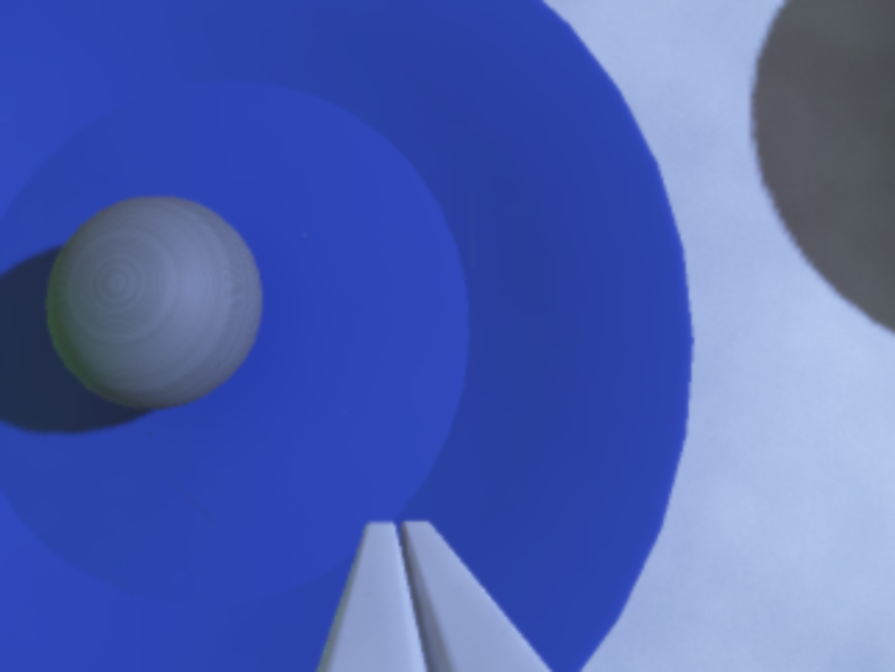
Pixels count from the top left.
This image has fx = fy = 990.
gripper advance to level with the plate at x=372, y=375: 14.3 cm
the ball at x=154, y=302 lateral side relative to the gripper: Left
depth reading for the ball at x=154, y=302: 23.7 cm
